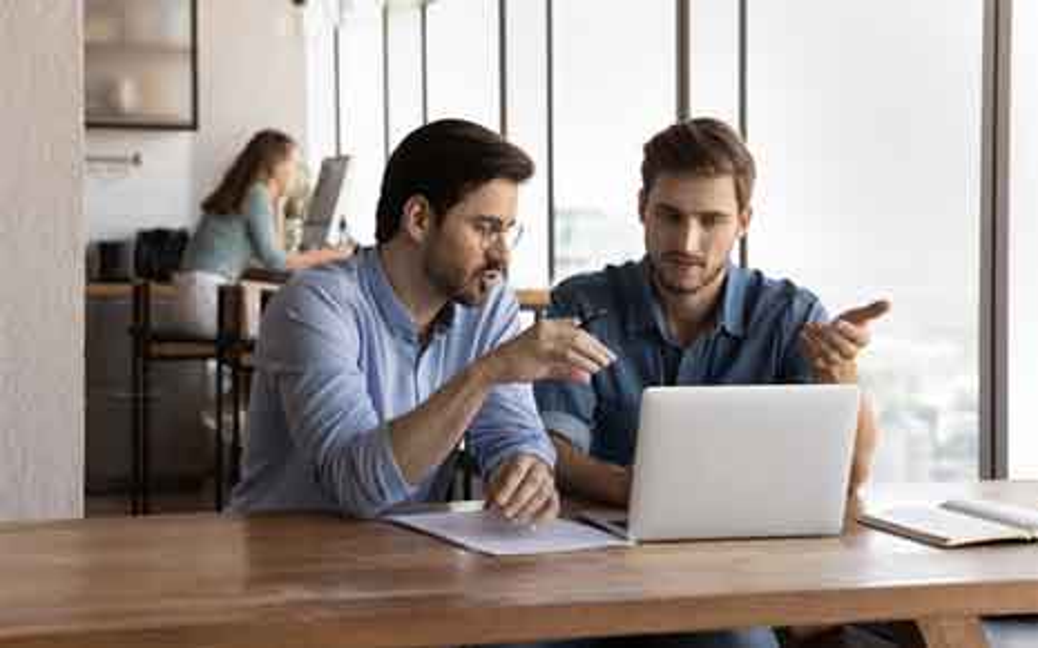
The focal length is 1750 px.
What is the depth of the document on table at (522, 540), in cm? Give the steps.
Edges: (385, 517), (629, 543)
Physical size ≈ 28.4 cm
Apparent size = √((629 - 385)² + (543 - 517)²) = 245 px
Depth = focal length × physical size / apparent size = 1750 × 28.4 / 245 = 202.9 cm
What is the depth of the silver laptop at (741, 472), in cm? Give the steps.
Edges: (632, 462), (853, 458)
Physical size ≈ 25.2 cm
Apparent size = √((853 - 632)² + (462 - 458)²) = 221 px
Depth = focal length × physical size / apparent size = 1750 × 25.2 / 221 = 199.5 cm
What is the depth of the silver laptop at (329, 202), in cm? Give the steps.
Edges: (336, 155), (313, 248)
Physical size ≈ 33.6 cm
Apparent size = √((336 - 313)² + (248 - 155)²) = 96 px
Depth = focal length × physical size / apparent size = 1750 × 33.6 / 96 = 612.5 cm
